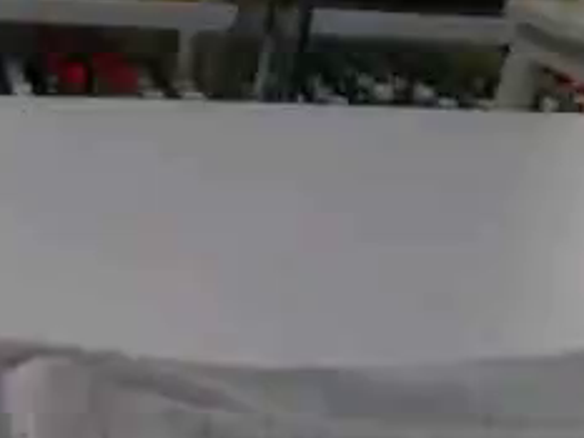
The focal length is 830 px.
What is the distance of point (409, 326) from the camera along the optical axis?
0.365 metres

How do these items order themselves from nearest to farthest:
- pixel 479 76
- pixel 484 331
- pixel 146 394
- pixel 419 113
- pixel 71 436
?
pixel 71 436 < pixel 146 394 < pixel 484 331 < pixel 419 113 < pixel 479 76

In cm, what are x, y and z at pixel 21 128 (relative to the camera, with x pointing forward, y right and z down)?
(49.6, -16.6, -5.7)

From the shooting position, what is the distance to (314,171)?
52.0cm

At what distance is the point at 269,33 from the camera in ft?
4.321

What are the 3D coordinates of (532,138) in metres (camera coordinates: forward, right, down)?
(0.669, 0.168, -0.055)

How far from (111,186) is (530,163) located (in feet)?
0.988

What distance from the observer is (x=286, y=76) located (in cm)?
135.3

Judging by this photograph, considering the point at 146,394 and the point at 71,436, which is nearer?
the point at 71,436

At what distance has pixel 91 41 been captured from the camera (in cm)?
144.6

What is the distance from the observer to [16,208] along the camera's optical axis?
1.292 feet

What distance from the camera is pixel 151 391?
0.855ft

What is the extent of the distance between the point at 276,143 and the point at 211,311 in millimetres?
230

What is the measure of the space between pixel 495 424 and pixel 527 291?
0.430 feet

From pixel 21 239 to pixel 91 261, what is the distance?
0.122 ft

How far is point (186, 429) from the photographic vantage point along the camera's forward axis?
0.823 feet

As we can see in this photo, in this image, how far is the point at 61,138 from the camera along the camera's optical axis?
1.610ft

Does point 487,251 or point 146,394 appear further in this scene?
point 487,251

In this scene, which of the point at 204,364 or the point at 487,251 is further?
the point at 487,251

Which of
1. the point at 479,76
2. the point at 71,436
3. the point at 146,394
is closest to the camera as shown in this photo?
the point at 71,436

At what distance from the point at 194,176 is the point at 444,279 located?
149 mm

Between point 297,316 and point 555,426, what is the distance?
0.105 metres

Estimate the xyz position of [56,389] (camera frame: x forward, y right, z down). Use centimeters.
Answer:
(24.1, -7.1, 5.2)
